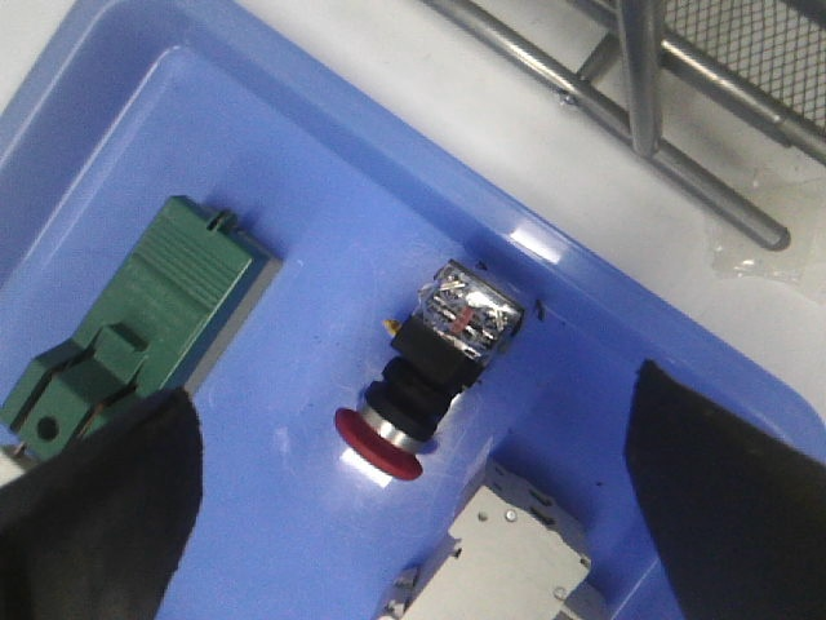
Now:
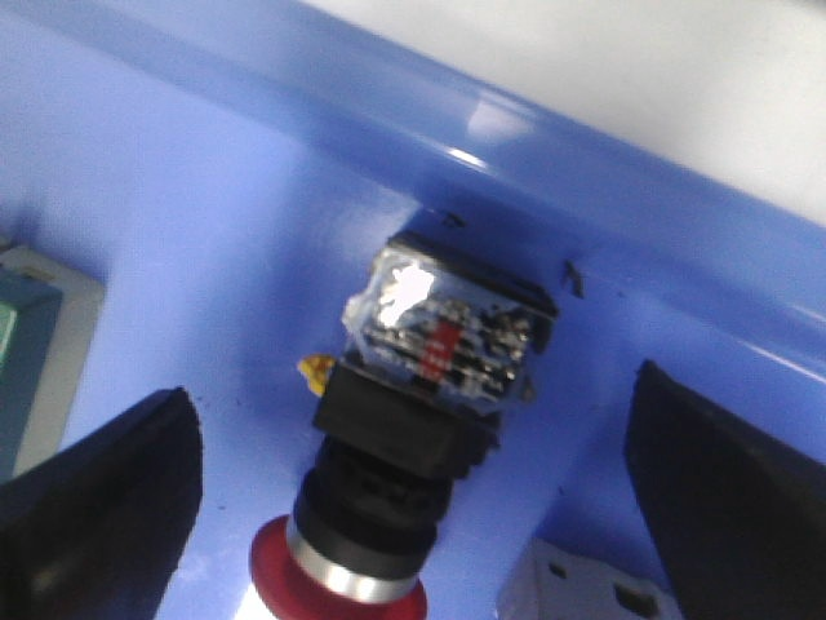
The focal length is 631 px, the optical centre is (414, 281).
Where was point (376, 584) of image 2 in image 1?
[403, 436]
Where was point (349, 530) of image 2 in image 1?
[396, 404]
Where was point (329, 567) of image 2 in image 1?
[382, 422]
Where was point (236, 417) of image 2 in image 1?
[334, 352]
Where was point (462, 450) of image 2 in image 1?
[463, 374]
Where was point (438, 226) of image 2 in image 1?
[473, 267]
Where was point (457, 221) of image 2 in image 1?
[484, 266]
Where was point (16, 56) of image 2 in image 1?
[270, 132]
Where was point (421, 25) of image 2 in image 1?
[486, 163]
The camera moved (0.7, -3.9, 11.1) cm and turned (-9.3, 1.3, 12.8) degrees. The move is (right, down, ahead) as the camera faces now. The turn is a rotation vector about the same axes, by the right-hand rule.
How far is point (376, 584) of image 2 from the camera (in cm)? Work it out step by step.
In image 1: (403, 436)
Lens distortion: small
Corrected for the turn = (403, 436) rotated by (9.3, -1.3, -12.8) degrees = (412, 332)
Shift in y = 332 - 584 = -252 px
Pixels from centre = 332 - 281 = 51 px
Depth = (focal length * move down - pixels from centre * move ahead) / shift = (631 * (-3.9) - 51 * 11.1) / (-252) = (-2460.9 - 566.1) / (-252) = -3027 / (-252) = 12.0 cm
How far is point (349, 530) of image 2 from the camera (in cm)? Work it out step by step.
In image 1: (396, 404)
Lens distortion: small
Corrected for the turn = (396, 404) rotated by (9.3, -1.3, -12.8) degrees = (398, 303)
Shift in y = 303 - 530 = -227 px
Pixels from centre = 303 - 281 = 22 px
Depth = (focal length * move down - pixels from centre * move ahead) / shift = (631 * (-3.9) - 22 * 11.1) / (-227) = (-2460.9 - 244.2) / (-227) = -2705.1 / (-227) = 11.9 cm
